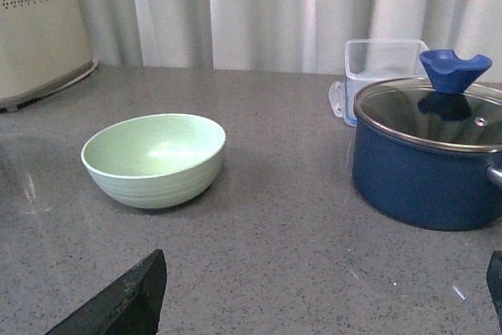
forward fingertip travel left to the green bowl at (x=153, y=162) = 0.31 m
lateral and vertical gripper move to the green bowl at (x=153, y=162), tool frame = 0.16 m left, then 0.14 m down
